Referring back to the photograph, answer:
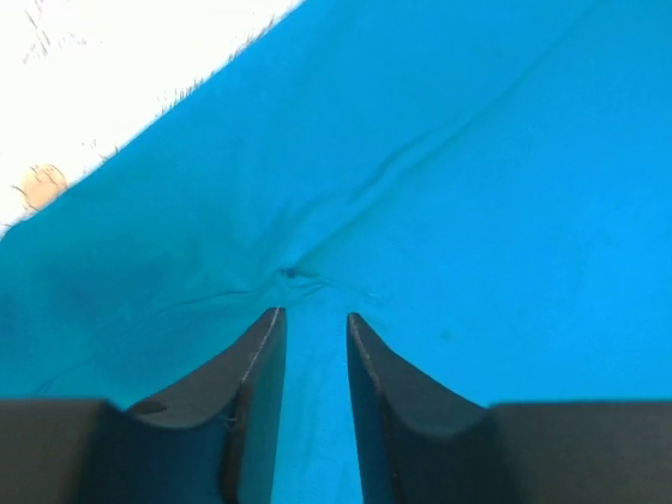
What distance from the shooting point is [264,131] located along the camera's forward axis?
0.676 ft

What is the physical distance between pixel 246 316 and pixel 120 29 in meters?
0.132

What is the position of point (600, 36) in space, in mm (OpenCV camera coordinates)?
(144, -117, 263)

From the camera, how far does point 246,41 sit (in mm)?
207

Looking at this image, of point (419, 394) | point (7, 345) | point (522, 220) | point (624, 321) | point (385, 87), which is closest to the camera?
point (419, 394)

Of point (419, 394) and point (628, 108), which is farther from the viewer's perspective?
point (628, 108)

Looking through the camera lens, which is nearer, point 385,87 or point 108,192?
point 108,192

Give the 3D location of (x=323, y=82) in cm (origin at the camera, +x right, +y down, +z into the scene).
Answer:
(-0.6, -7.6, 21.2)

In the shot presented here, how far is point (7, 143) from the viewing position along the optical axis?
18.2 cm

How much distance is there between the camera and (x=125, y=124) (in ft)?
0.639

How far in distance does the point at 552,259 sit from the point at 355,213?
0.120m

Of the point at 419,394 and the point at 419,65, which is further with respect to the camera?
the point at 419,65

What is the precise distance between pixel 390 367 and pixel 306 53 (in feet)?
0.522

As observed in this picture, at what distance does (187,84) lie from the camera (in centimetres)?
20.1

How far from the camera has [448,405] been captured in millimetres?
77

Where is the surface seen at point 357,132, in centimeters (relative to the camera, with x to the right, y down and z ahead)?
(1.0, -5.6, 22.4)

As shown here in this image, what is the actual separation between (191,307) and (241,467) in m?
0.147

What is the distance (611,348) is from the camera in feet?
0.937

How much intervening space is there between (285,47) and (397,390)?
6.68 inches

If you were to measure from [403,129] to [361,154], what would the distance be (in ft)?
0.083

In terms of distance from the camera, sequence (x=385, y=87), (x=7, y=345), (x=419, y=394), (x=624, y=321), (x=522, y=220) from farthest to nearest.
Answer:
(x=624, y=321), (x=522, y=220), (x=385, y=87), (x=7, y=345), (x=419, y=394)

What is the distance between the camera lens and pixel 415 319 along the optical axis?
243mm

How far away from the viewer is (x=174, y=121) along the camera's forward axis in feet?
0.637
